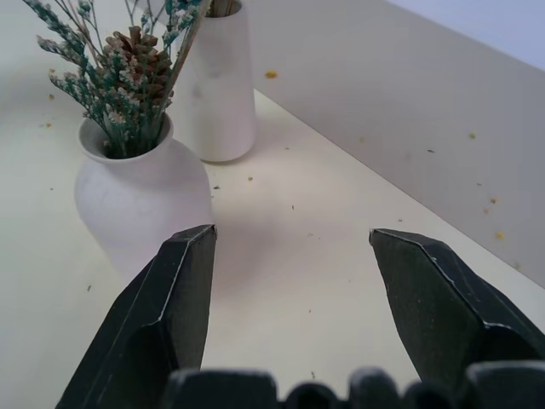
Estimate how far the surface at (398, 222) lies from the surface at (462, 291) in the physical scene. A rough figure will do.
29 cm.
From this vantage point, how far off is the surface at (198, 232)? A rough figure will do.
9 cm.
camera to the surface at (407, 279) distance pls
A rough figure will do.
8 cm.
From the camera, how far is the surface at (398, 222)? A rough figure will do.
33 cm.
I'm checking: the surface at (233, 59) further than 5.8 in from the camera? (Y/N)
Y.
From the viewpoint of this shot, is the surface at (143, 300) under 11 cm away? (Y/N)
Y.
